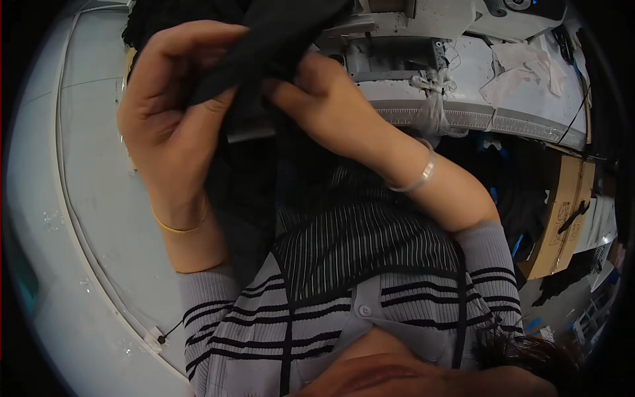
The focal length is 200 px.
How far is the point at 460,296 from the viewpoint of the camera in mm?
147

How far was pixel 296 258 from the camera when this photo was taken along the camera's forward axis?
227mm

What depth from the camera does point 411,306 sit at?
0.151 metres

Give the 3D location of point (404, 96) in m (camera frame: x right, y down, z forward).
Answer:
(0.109, -0.129, 0.221)

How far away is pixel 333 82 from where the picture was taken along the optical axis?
140mm

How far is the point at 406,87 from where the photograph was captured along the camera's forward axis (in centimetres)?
21.7

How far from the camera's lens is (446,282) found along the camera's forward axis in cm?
16.5

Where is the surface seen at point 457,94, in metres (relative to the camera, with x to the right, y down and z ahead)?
(0.181, -0.135, 0.196)

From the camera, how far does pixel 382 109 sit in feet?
0.799

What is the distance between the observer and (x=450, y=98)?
20.1 centimetres

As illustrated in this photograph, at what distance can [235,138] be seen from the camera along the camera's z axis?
1.039ft
